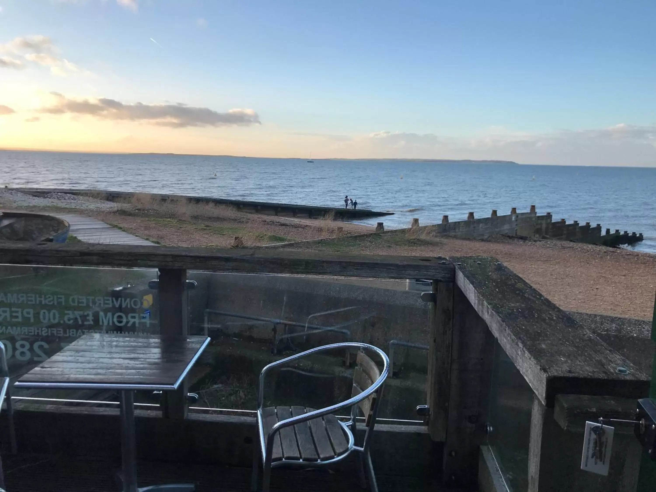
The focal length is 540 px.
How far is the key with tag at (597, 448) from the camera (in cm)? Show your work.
Edge pixels: (599, 423), (592, 472)
Real size ≈ 12.4 cm
Size in the image = √((599 − 592)² + (472 − 423)²) = 49 px
Distance from the camera = focal length × real size ÷ size in the image = 540 × 12.4 ÷ 49 = 136.7 cm
